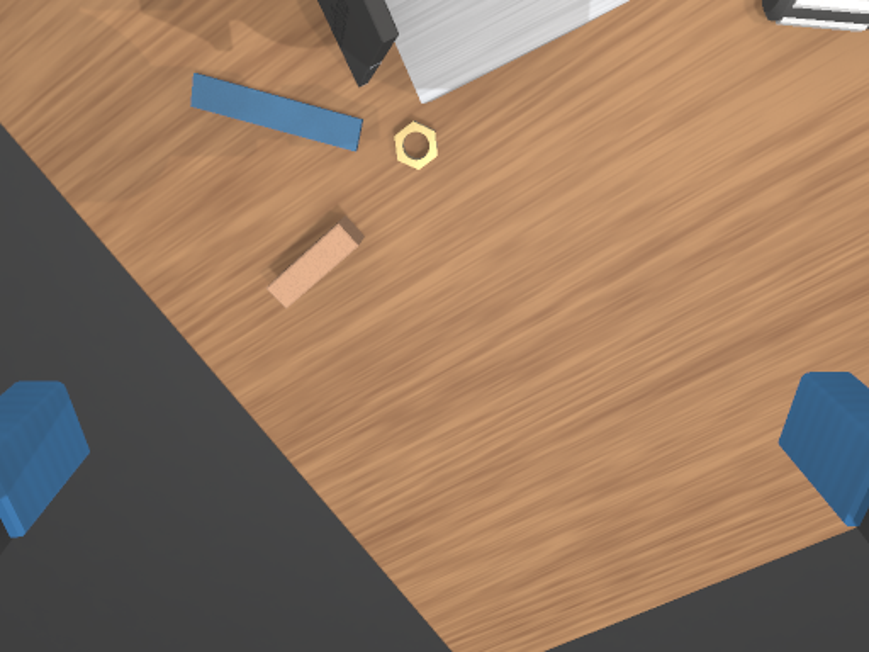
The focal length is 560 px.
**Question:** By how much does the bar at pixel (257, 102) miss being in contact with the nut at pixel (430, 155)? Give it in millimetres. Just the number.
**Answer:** 17

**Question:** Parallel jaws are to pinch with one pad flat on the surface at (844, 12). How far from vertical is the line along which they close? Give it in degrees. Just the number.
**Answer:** 51

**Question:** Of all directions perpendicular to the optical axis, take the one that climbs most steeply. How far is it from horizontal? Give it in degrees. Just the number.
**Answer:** 22

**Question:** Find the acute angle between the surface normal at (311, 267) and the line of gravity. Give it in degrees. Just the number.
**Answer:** 0

